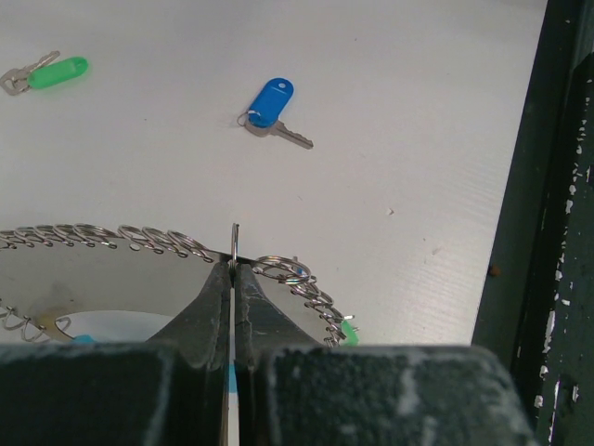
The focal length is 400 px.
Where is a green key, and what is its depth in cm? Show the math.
Pixel: (51, 74)
Opposite edges: (27, 82), (87, 62)
Size in the image = sqrt((87 - 27)^2 + (82 - 62)^2) = 63 px
True size: about 4.9 cm
Depth = focal length * true size / size in the image = 400 * 4.9 / 63 = 31.1 cm
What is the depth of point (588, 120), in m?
0.296
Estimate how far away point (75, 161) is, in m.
0.292
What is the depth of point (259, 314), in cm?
9.4
